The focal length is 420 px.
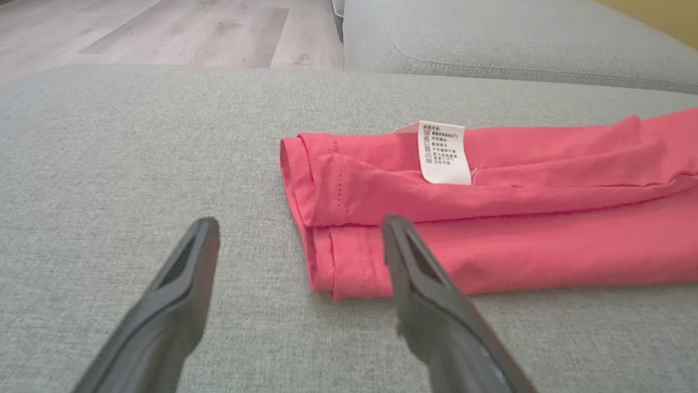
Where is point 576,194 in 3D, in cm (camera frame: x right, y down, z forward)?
(11.3, -0.1, 22.1)

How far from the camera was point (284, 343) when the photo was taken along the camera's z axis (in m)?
0.160

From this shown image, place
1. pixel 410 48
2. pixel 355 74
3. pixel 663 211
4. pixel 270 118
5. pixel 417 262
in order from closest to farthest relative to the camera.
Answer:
pixel 417 262 < pixel 663 211 < pixel 270 118 < pixel 355 74 < pixel 410 48

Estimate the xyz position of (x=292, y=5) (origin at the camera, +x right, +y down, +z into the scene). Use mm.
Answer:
(-309, -1037, 2233)

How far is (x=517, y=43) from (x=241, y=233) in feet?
1.884

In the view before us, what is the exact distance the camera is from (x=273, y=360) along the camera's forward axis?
6.06 inches

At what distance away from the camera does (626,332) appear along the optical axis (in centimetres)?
18.1

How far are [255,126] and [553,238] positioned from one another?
0.193 m

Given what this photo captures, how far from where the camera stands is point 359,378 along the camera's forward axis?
0.500 ft

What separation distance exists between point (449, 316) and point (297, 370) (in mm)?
90

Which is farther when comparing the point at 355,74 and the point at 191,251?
the point at 355,74

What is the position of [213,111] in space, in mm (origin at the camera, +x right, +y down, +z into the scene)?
(-101, -64, 303)

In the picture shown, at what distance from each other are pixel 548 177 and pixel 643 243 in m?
0.052

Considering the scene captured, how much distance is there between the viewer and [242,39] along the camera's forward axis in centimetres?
168.1

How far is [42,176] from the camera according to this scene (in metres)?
0.224

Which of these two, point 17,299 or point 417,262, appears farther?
point 17,299

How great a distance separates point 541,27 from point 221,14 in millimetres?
1737

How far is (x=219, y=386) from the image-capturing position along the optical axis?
145 millimetres

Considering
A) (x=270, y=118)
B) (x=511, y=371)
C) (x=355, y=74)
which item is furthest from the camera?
(x=355, y=74)

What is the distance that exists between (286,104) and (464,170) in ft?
0.507

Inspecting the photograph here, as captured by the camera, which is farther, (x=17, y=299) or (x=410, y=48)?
(x=410, y=48)

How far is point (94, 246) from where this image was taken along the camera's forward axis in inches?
7.27

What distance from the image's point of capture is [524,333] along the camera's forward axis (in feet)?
0.573
